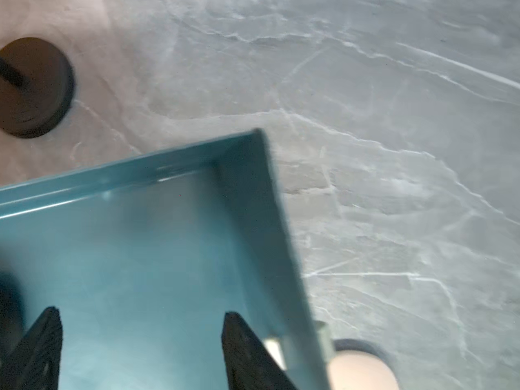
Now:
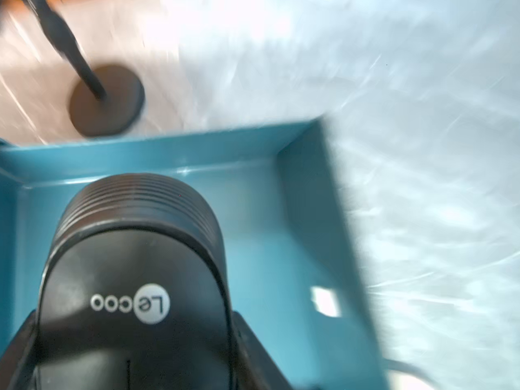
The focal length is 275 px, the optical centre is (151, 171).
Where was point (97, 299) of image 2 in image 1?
moved
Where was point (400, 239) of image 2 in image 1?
[355, 215]
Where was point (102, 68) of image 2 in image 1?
[17, 45]
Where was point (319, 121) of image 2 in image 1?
[259, 131]
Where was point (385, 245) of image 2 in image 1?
[341, 223]
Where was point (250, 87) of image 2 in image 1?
[194, 57]
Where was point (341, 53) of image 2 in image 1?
[292, 8]
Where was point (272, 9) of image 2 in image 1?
out of view
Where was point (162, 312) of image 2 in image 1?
moved
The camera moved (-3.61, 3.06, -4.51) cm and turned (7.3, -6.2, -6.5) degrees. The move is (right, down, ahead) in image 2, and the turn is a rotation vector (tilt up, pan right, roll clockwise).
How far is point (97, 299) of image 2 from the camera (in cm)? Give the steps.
Match in image 1: it moved, so can't triangulate
Depth by eye ≈ 7.0 cm
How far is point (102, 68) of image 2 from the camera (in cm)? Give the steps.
Match in image 1: (17, 45)
Lens distortion: small, but non-square pixels can throw off triangulation
Depth by eye ≈ 41.2 cm
